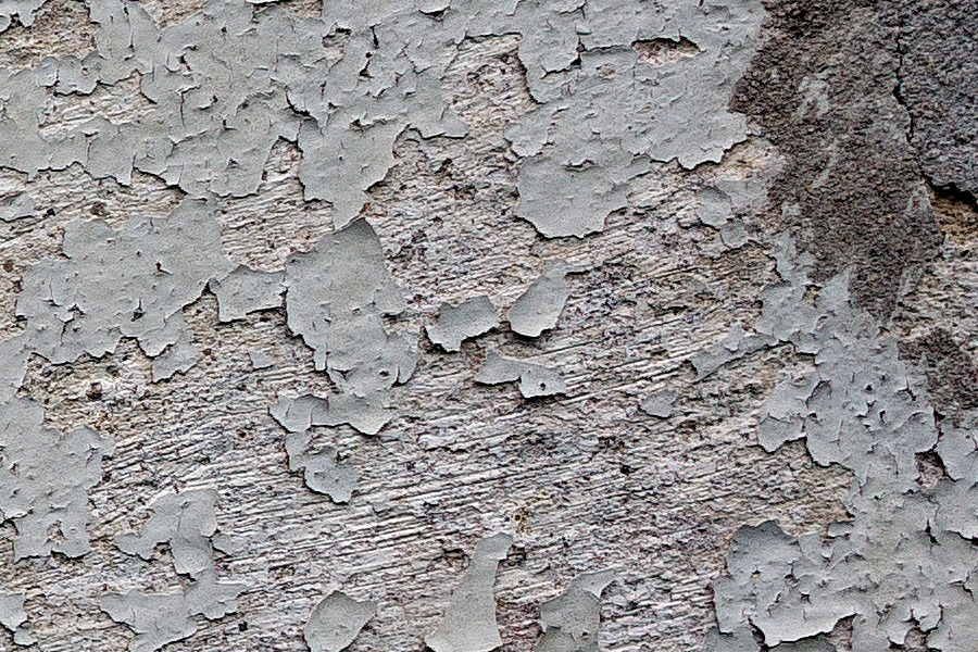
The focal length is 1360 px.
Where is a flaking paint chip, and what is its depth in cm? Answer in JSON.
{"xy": [541, 302], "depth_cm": 78.2}
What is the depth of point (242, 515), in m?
0.781
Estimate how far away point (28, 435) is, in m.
0.788
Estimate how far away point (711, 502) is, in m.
0.772
